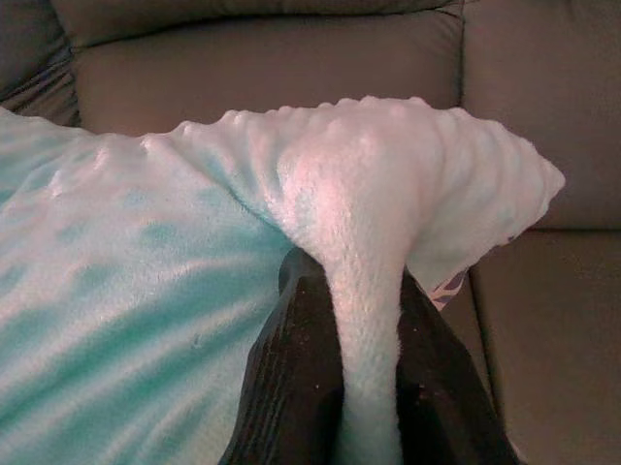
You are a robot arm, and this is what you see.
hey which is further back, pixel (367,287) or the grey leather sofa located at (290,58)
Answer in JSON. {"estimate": "grey leather sofa located at (290,58)"}
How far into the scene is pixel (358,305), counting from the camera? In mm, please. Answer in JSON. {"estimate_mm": 65}
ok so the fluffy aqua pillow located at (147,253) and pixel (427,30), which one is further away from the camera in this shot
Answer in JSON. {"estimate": "pixel (427,30)"}
